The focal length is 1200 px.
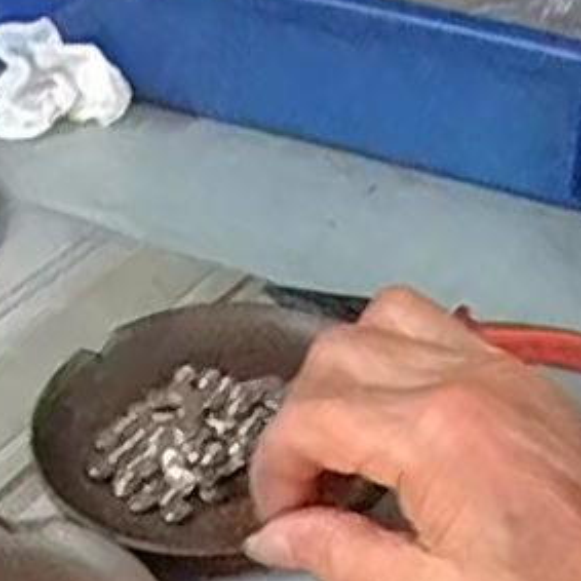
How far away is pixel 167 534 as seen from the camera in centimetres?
33.6

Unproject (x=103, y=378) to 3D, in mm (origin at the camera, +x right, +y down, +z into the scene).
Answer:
(-61, 29, 392)

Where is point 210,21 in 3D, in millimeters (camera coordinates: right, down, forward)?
(-35, -118, 542)

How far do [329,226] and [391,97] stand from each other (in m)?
0.062

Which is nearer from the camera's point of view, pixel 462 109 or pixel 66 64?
pixel 462 109

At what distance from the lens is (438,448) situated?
264 millimetres

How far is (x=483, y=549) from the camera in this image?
0.261 m

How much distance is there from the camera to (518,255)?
0.470 meters

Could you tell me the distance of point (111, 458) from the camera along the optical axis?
1.194 ft

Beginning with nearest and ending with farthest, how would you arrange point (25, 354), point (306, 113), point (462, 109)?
point (25, 354), point (462, 109), point (306, 113)

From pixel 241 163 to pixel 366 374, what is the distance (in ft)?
0.836

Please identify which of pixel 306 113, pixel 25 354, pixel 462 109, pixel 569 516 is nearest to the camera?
pixel 569 516

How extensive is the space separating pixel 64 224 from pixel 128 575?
0.714ft

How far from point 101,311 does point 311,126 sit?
0.148 m

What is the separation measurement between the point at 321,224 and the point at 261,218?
26mm

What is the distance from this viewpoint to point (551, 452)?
0.885ft

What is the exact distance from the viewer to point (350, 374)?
299 mm

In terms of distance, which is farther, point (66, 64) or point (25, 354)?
point (66, 64)

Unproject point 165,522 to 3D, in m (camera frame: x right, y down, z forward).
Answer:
(-0.036, 0.066, 0.341)

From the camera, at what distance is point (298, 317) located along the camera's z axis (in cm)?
41.5

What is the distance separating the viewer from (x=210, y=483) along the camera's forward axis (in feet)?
1.158

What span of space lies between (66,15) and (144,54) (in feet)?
0.145

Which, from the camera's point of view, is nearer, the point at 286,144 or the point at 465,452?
the point at 465,452
